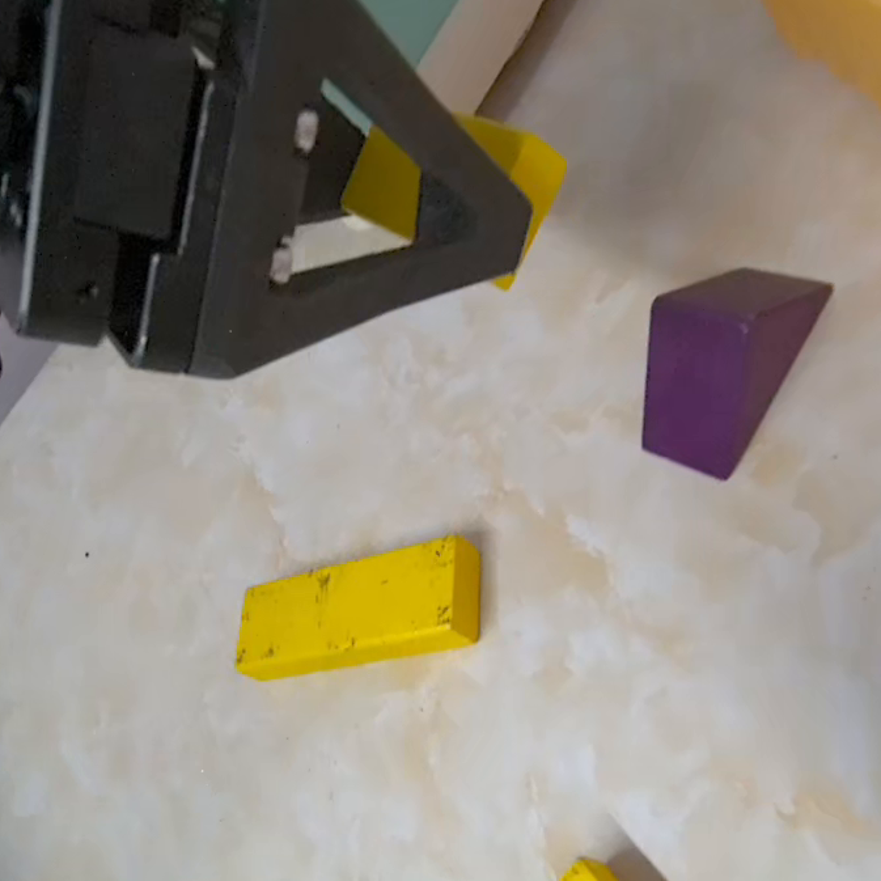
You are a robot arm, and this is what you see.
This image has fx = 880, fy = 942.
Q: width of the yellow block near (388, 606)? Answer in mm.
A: 32 millimeters
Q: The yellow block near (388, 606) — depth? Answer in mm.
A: 273 millimeters
